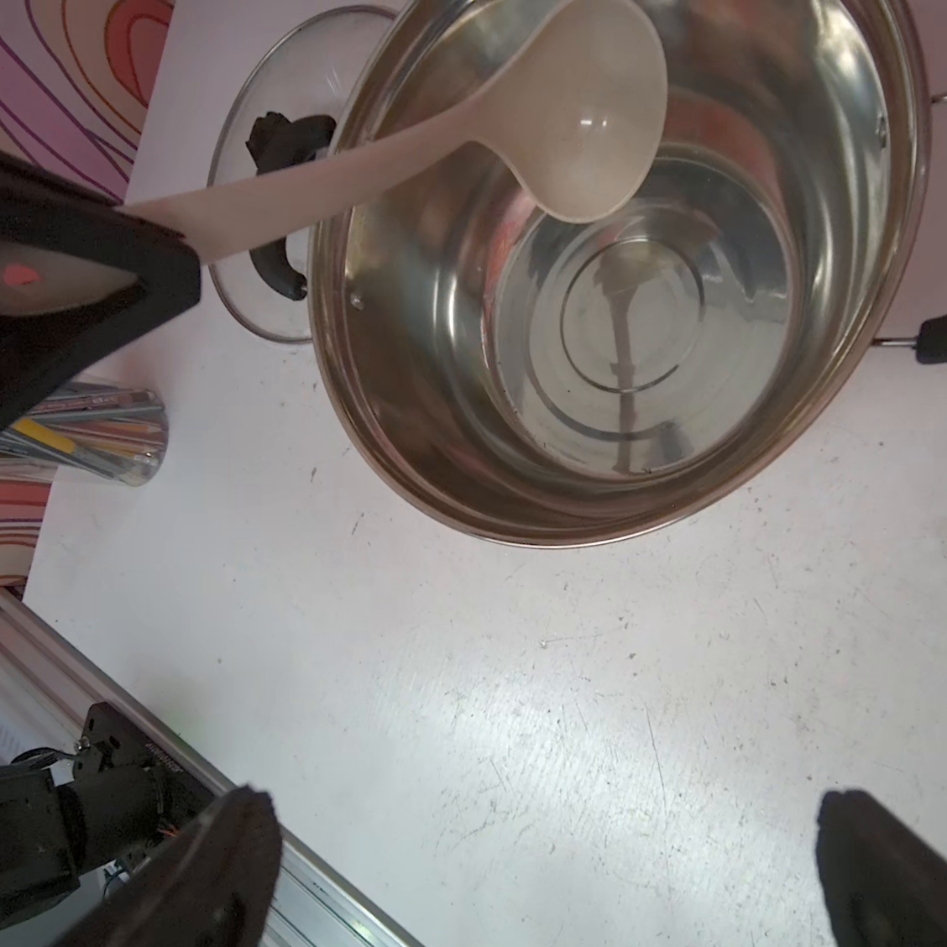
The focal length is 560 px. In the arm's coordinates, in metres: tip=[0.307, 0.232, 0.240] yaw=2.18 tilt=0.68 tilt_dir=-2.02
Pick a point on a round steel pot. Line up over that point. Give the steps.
Round steel pot: at (570, 379)
Spot straight below the gripper: (716, 650)
Gap right in the image ≈ -0.084 m
Gap up in the image ≈ 0.152 m
Image right, in the arm's axes = (cos(yaw), sin(yaw)) = (cos(2.18), sin(2.18)) = (-0.572, 0.820)
Image up, in the arm's axes = (-sin(yaw), cos(yaw)) = (-0.820, -0.572)
Move = gap right * image right + gap up * image up = -0.084 * (-0.572, 0.820) + 0.152 * (-0.820, -0.572) = (-0.077, -0.156) m
New position = tip + move = (0.307, 0.232) + (-0.077, -0.156) = (0.230, 0.076) m
Length of the move = sqrt((-0.077)^2 + (-0.156)^2) = 0.174 m
Lined up before moving (within 0.02 m)? 0.174 >= 0.02, so no
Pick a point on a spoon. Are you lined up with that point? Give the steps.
Spoon: at (570, 110)
Spot straight below the gripper: (716, 650)
Gap right in the image ≈ -0.053 m
Gap up in the image ≈ 0.251 m
Image right, in the arm's axes = (cos(yaw), sin(yaw)) = (cos(2.18), sin(2.18)) = (-0.572, 0.820)
Image up, in the arm's axes = (-sin(yaw), cos(yaw)) = (-0.820, -0.572)
Move = gap right * image right + gap up * image up = -0.053 * (-0.572, 0.820) + 0.251 * (-0.820, -0.572) = (-0.176, -0.187) m
New position = tip + move = (0.307, 0.232) + (-0.176, -0.187) = (0.131, 0.045) m
Length of the move = sqrt((-0.176)^2 + (-0.187)^2) = 0.257 m
Lined up (within 0.02 m)? 0.257 >= 0.02, so no
